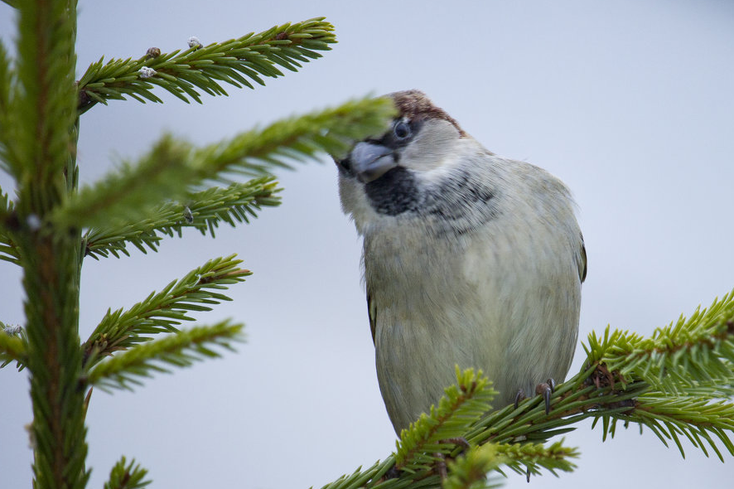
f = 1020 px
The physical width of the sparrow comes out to 0.066 m.
